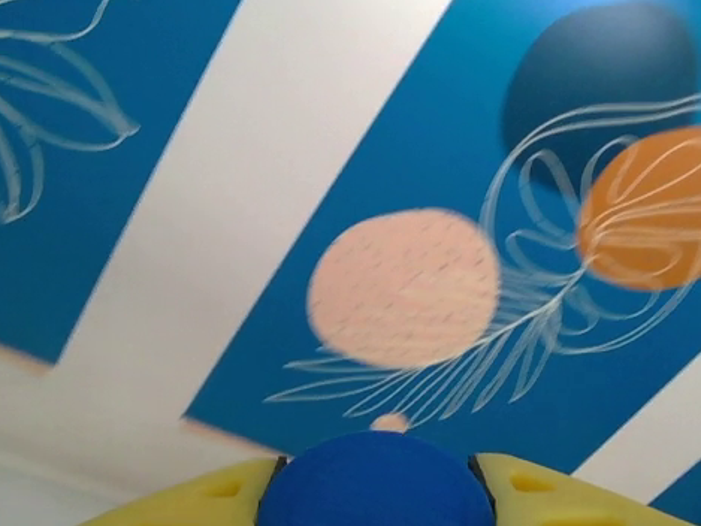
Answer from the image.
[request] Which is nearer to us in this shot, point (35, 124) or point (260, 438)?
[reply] Point (35, 124)
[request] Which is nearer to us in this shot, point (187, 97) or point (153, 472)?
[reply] Point (187, 97)
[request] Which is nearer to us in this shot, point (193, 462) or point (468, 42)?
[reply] Point (468, 42)
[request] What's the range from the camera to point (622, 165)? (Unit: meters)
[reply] Roughly 0.483 metres
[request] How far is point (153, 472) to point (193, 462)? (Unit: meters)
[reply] Roughly 0.045 metres
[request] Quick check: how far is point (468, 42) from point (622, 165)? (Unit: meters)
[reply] Roughly 0.171 metres
